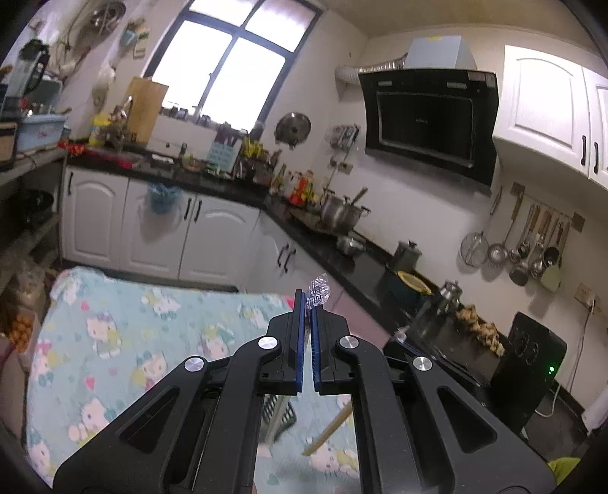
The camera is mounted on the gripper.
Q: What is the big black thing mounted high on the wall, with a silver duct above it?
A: It is a range hood.
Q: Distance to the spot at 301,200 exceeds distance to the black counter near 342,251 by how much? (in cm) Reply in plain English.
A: The spot at 301,200 is farther from the camera than the black counter near 342,251 by 63.5 centimeters.
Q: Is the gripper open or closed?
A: Nearly closed
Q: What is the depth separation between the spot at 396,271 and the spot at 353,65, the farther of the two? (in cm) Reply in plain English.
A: The range offset of the spot at 353,65 beyond the spot at 396,271 is 68.9 centimeters.
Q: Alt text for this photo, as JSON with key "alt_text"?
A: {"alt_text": "Wide-angle view of a kitchen with white cabinets, seen past a black two-fingered gripper"}
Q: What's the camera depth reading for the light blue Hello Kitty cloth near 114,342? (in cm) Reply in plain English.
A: The depth of the light blue Hello Kitty cloth near 114,342 is 34.3 centimeters.
